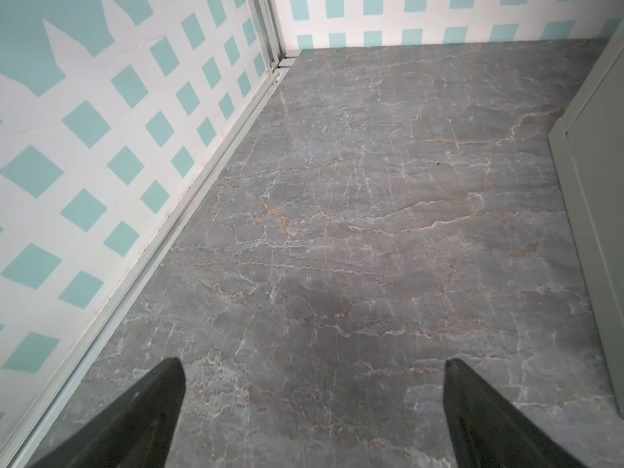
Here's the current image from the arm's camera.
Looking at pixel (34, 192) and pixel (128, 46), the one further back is pixel (128, 46).
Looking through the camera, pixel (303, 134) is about 12.3 inches away.
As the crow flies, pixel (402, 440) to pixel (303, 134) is 11.0 inches.
